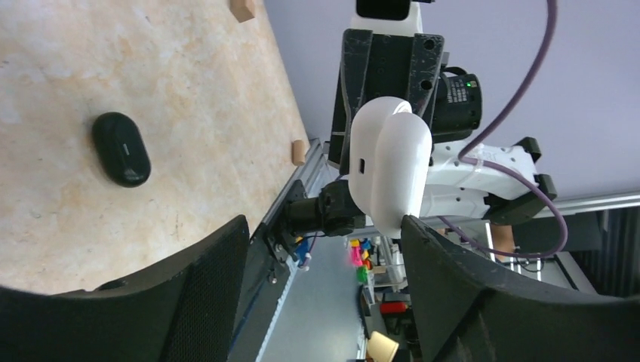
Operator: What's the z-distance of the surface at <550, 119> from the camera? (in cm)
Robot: 72.1 cm
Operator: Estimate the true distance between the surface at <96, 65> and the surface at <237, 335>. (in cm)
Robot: 33.2 cm
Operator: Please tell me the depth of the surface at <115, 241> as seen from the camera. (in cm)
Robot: 27.8 cm
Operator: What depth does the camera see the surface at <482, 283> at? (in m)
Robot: 0.075 m
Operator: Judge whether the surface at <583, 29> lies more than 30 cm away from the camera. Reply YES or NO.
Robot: YES
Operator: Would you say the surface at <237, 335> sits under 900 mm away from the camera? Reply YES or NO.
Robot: YES
